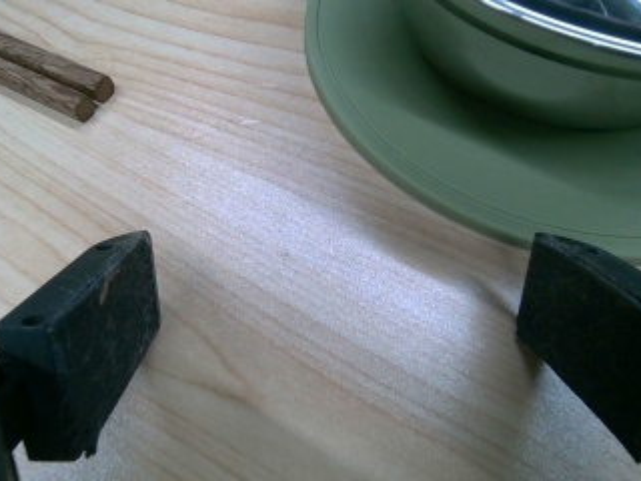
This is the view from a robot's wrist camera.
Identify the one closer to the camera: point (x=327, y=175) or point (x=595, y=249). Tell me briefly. That would be point (x=595, y=249).
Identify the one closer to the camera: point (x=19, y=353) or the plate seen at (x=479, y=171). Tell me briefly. That would be point (x=19, y=353).
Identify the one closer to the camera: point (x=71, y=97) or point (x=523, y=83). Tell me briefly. That would be point (x=523, y=83).
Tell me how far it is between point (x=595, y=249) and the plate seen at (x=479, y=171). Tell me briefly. About 4.1 cm.
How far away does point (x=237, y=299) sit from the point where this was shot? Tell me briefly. Somewhere near 10.2 cm.
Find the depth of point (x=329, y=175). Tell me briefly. I'd say 11.8 cm.
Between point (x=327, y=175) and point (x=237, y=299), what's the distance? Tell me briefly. approx 4.2 cm
